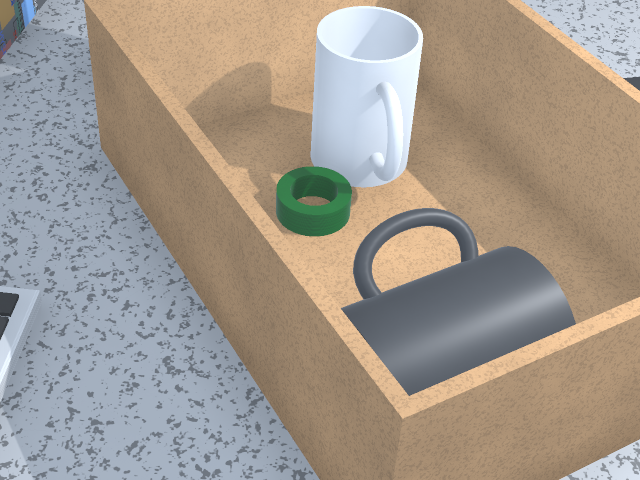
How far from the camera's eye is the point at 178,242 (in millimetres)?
666

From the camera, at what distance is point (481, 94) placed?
770 millimetres

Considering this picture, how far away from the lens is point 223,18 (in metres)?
0.740

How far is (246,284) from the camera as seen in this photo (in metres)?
0.575

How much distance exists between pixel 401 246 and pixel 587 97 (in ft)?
0.495

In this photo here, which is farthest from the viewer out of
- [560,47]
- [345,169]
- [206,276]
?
[345,169]

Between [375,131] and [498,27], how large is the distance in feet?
0.369

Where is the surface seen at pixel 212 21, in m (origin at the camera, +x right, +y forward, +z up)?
(-0.074, 0.737, 0.151)

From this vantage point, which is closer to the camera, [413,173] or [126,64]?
[126,64]

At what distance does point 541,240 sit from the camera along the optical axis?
712 millimetres

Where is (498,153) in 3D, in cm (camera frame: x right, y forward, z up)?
(12.9, 77.4, 6.3)

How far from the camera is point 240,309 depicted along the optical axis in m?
0.598

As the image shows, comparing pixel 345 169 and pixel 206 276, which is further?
pixel 345 169

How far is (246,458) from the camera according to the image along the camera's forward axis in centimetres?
57.5

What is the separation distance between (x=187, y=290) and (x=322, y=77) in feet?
0.545

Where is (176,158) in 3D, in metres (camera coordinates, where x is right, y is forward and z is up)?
(-0.083, 0.616, 0.047)

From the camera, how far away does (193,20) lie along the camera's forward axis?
2.391 ft

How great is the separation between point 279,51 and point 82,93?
15.7 cm

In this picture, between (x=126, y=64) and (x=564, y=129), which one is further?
(x=564, y=129)

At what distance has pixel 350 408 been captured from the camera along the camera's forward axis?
49.7 cm

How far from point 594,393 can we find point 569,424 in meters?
0.021

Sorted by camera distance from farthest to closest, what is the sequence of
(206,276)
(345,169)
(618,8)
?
(618,8) → (345,169) → (206,276)

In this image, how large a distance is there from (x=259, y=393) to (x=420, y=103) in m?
0.308
